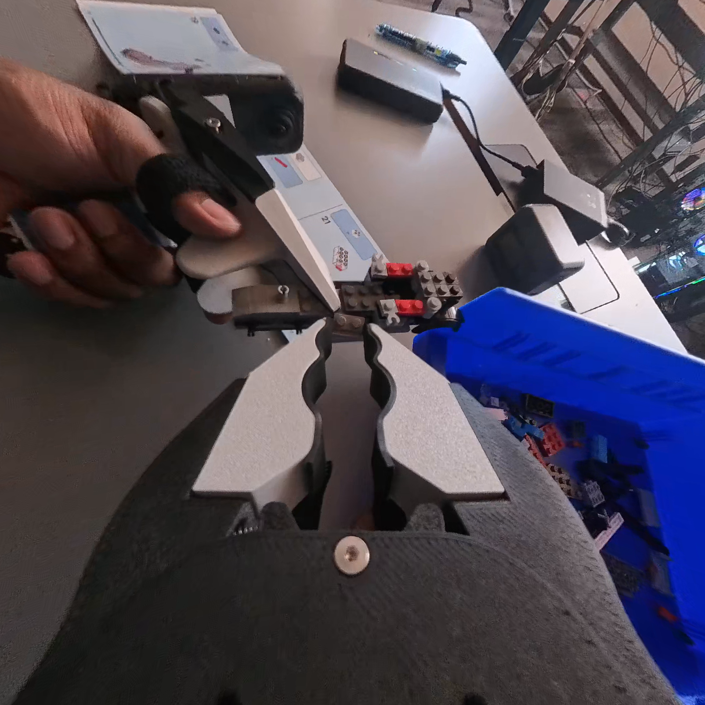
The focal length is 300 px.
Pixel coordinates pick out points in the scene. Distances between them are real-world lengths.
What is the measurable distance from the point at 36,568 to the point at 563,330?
0.32 meters

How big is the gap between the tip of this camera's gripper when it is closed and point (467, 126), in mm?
412

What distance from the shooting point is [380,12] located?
0.42 m

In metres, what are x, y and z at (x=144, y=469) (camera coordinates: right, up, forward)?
(-0.123, -0.069, 0.176)

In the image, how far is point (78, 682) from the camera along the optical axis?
38 millimetres

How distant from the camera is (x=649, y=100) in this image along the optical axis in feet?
6.71

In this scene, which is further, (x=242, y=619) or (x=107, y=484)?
(x=107, y=484)

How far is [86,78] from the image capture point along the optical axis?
0.809 ft

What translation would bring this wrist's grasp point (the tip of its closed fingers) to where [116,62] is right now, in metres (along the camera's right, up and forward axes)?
(-0.199, 0.232, 0.099)

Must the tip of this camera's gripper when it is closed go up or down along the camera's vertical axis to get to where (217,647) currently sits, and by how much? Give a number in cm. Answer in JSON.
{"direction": "down", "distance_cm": 5.5}

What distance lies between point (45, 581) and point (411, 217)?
374 mm

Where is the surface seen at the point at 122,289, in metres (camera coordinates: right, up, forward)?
(-0.124, 0.034, 0.159)

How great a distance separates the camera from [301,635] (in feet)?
0.14

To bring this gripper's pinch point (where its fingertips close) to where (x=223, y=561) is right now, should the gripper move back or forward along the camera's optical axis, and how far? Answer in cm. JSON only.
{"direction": "back", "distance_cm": 10.4}

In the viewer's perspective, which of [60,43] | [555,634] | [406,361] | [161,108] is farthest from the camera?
[60,43]

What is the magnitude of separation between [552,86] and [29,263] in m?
1.83

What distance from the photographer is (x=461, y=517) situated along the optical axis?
61mm

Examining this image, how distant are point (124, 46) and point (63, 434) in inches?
13.45

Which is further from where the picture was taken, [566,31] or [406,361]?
[566,31]

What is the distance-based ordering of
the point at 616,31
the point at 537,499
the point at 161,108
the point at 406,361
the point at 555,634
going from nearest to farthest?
the point at 555,634, the point at 537,499, the point at 406,361, the point at 161,108, the point at 616,31

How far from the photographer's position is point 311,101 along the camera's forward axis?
321mm

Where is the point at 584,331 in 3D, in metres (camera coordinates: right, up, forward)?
(0.148, 0.014, 0.189)

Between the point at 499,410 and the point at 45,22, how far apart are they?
20.03 inches

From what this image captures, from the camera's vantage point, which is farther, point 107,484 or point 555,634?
point 107,484

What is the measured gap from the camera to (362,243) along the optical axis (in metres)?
0.28

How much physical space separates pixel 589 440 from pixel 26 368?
1.442 feet

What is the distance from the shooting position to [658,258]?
1.71 m
